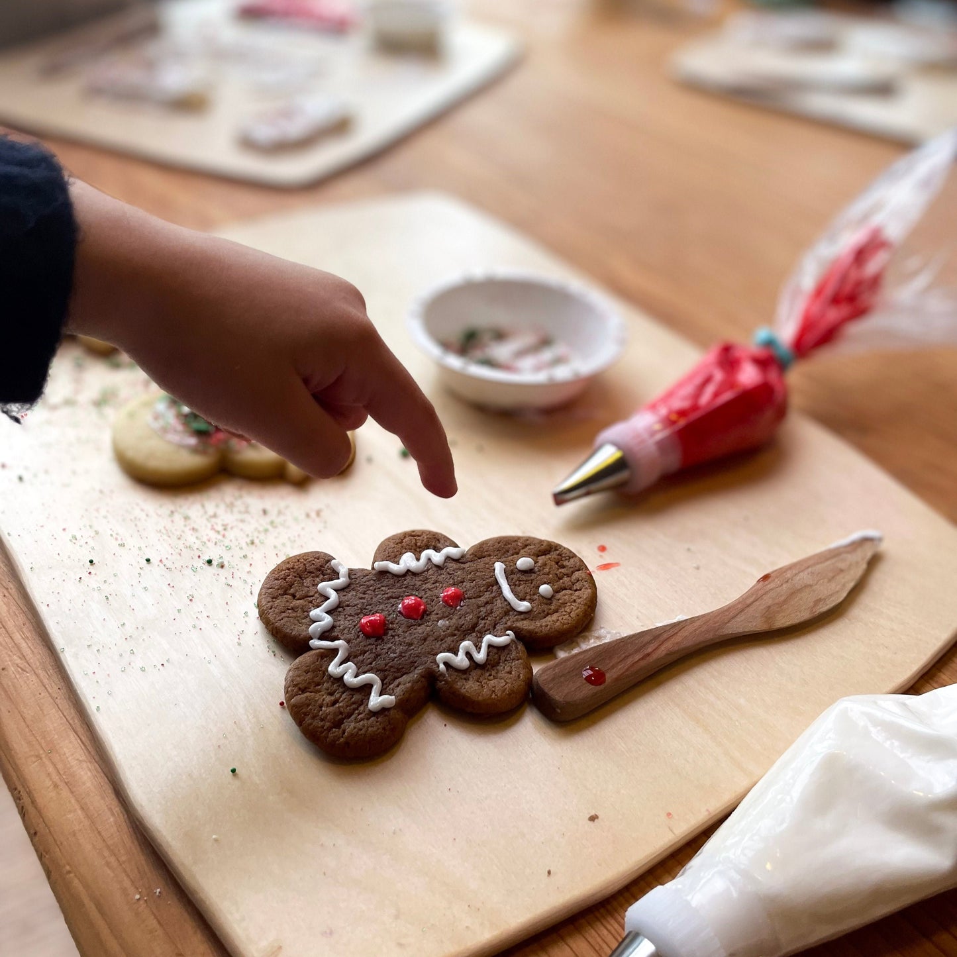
[request] how far the small white bowl at column 518, row 314 from the gingerbread man cookie at column 419, row 630
(A) 11.1 centimeters
(B) 21.8 centimeters
(C) 43.2 centimeters
(D) 5.6 centimeters
[reply] B
[request] How long is the small white bowl at column 518, row 314 from one end to the other?
(A) 5.3 centimeters
(B) 10.0 centimeters
[reply] B
[request] The gingerbread man cookie at column 419, row 630: how long?
(A) 6.9 centimeters
(B) 11.2 centimeters
(C) 4.2 centimeters
[reply] B
[request] depth from camera for the wooden spreader knife
(A) 110.8 centimeters
(B) 52.0 centimeters
[reply] B
[request] Please report the distance between the lens and the gingerbread man cookie at column 419, row 630.
(A) 50.8 centimeters
(B) 146.7 centimeters
(C) 86.3 centimeters
(D) 249.4 centimeters
[reply] A
